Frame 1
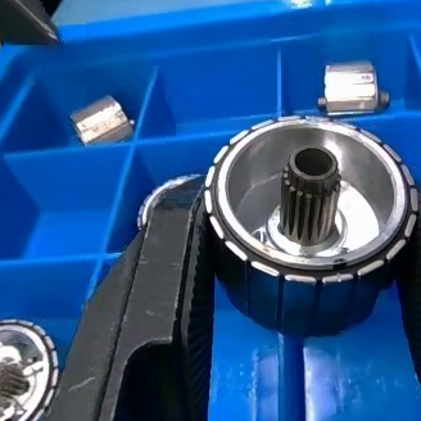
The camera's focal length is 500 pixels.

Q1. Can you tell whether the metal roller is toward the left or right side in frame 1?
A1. right

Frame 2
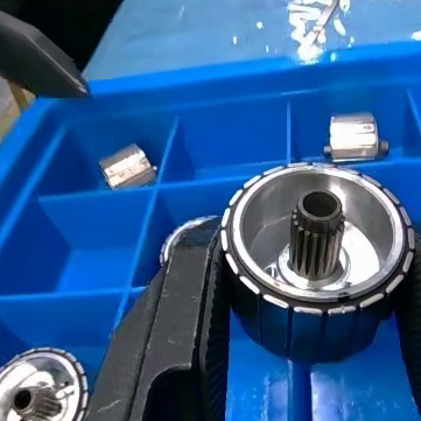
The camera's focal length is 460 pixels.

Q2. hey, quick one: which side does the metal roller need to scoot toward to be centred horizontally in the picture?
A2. left

